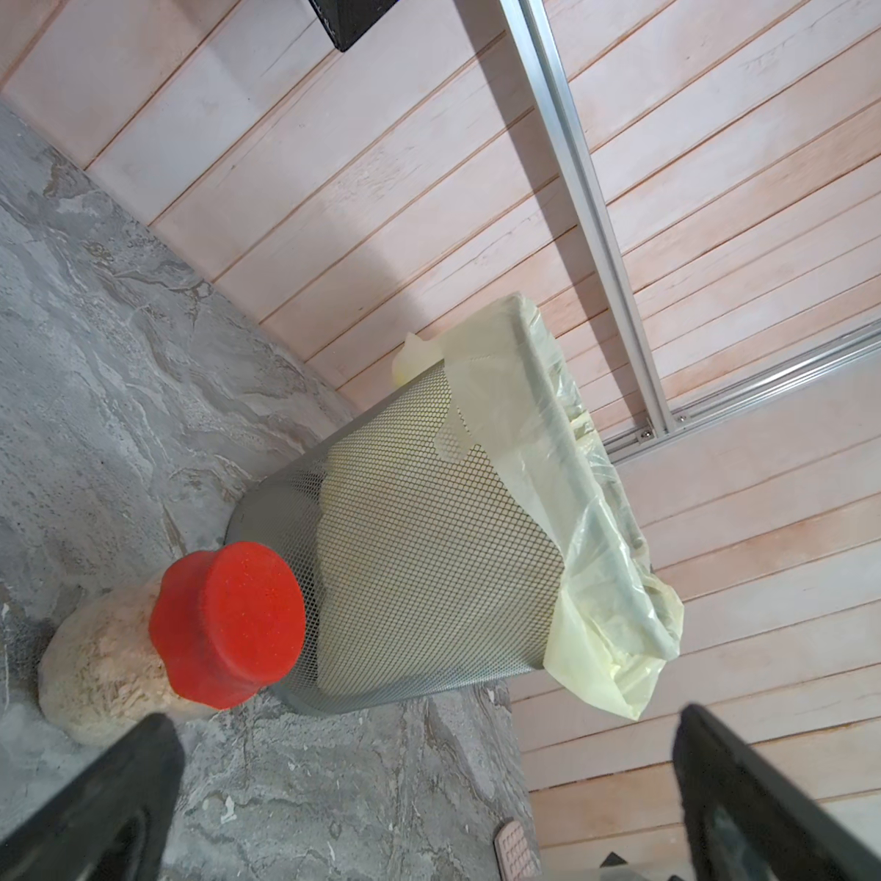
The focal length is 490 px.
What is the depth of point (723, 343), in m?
0.759
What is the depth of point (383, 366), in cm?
70.1
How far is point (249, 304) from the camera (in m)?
0.595
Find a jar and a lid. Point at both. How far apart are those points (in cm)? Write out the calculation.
Jar: pixel (180, 644), depth ≈ 21.1 cm
Lid: pixel (229, 610), depth ≈ 22.1 cm
Offset in the image plane ≈ 2.0 cm
Depth offset = 22.1 − 21.1 = 1.0 cm
Total distance = √(offset in the image plane² + depth offset²) = √(2.0² + 1.0²) = 2.2 cm
